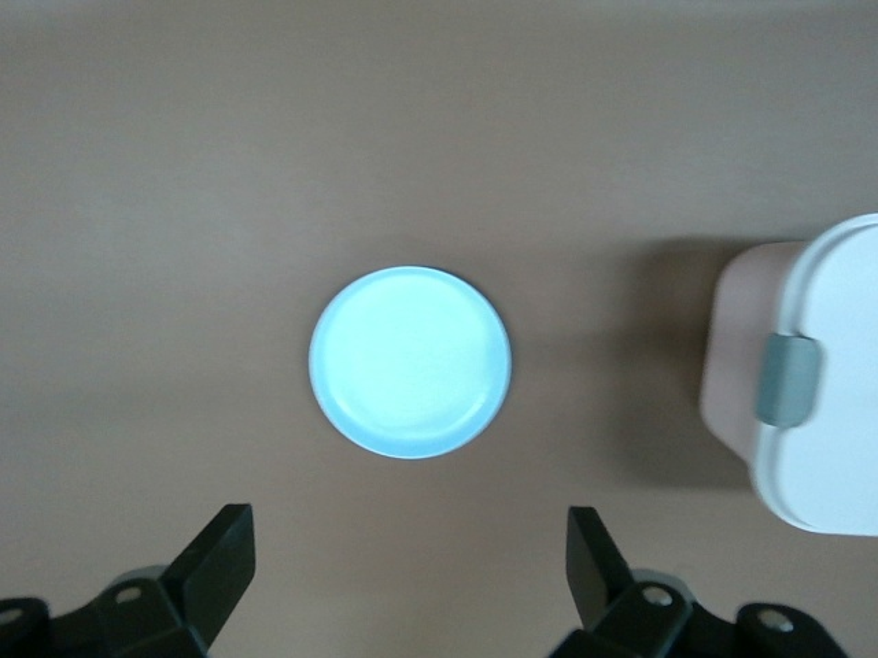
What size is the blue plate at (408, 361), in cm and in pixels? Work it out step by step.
Actual size ~ 19.0 cm
Edges: (309, 362), (511, 362)
Apparent size = 511 - 309 = 202 px
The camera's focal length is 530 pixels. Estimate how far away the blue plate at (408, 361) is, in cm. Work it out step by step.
Distance from the camera = focal length * actual size / apparent size = 530 * 19.0 / 202 = 49.9 cm
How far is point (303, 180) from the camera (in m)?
0.482
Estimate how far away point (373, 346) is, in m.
0.507
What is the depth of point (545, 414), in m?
0.532
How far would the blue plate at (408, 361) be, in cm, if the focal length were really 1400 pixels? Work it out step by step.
Distance from the camera = focal length * actual size / apparent size = 1400 * 19.0 / 202 = 131.7 cm
